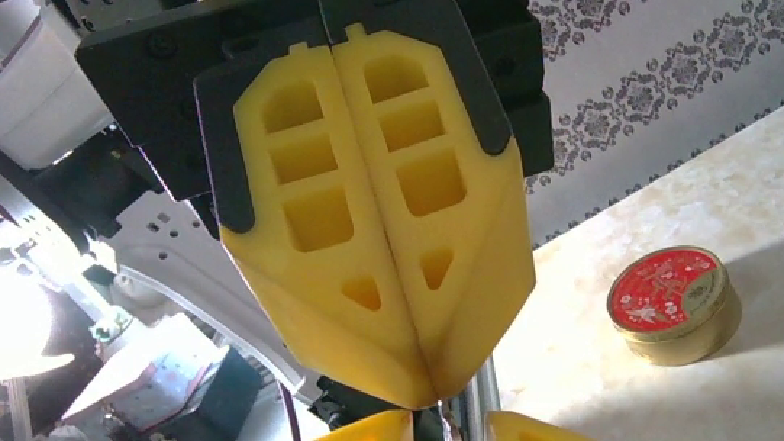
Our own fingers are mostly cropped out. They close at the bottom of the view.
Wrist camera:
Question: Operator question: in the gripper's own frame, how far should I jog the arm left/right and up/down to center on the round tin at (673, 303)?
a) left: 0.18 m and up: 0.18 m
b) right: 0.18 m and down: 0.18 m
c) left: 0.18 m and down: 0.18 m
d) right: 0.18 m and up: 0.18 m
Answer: b) right: 0.18 m and down: 0.18 m

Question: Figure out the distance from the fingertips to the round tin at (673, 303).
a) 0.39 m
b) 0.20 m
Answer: a) 0.39 m

